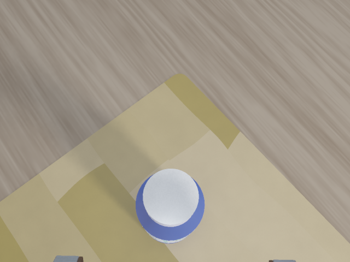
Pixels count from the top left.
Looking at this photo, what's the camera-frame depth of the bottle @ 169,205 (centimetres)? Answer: about 17.4 cm
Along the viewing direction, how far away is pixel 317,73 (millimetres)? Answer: about 312 mm
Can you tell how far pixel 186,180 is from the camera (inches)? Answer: about 7.0 in
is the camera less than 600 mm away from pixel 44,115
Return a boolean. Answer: true
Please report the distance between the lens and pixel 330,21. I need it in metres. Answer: about 0.334 m
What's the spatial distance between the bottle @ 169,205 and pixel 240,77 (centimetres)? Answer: about 17.4 cm
